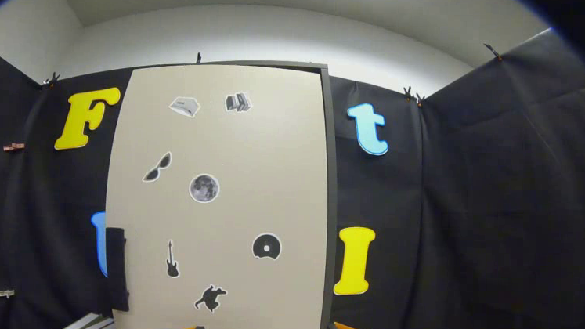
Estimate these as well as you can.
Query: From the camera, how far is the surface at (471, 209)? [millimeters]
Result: 810 mm
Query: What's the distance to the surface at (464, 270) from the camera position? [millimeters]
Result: 764 mm
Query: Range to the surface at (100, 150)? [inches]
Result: 25.3 in
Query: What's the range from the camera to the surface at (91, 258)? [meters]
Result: 0.530 m
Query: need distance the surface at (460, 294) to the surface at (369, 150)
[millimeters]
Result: 801 mm
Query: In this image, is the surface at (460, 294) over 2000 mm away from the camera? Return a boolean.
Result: false
